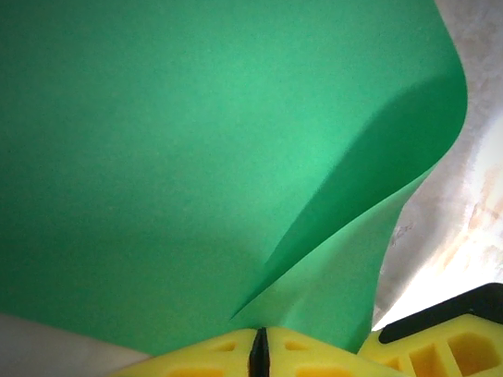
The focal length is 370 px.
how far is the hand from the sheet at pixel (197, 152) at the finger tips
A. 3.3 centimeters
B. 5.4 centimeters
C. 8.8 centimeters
B
